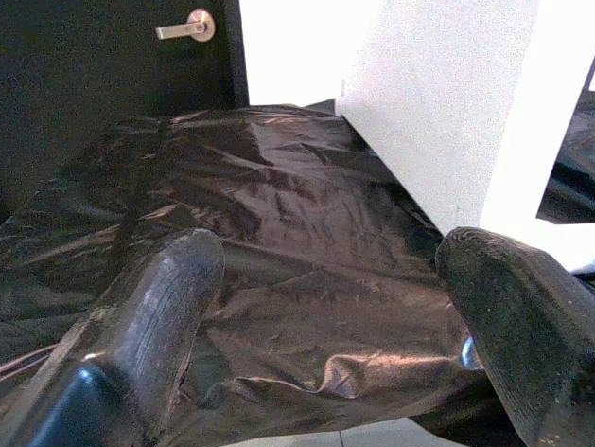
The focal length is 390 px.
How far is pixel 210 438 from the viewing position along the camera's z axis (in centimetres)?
26.9

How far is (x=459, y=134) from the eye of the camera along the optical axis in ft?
1.062

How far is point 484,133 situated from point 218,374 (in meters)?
0.259

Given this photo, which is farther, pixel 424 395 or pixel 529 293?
pixel 424 395

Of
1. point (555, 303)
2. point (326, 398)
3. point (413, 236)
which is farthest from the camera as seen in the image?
point (413, 236)

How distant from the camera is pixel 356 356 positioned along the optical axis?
0.860 feet

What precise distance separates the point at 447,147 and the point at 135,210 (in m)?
0.316

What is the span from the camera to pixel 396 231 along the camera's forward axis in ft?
1.261

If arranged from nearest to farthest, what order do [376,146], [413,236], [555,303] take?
[555,303] < [413,236] < [376,146]

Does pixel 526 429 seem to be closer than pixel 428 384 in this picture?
Yes

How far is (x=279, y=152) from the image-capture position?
0.522m

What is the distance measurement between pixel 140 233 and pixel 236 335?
158 millimetres

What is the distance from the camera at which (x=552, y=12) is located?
238 millimetres

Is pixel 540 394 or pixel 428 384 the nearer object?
pixel 540 394

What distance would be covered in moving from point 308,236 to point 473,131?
0.169 m

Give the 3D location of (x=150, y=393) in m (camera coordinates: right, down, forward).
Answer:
(-0.025, 0.029, 0.065)

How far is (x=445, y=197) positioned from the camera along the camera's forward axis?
350 millimetres

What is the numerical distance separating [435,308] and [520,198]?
0.361 ft

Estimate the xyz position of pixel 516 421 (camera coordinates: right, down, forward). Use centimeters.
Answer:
(4.2, 3.8, 7.3)

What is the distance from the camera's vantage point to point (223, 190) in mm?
435

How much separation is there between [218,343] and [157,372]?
0.209 metres

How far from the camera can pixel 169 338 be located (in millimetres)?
70

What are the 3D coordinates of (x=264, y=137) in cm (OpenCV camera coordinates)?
(-4.8, -12.6, 56.3)
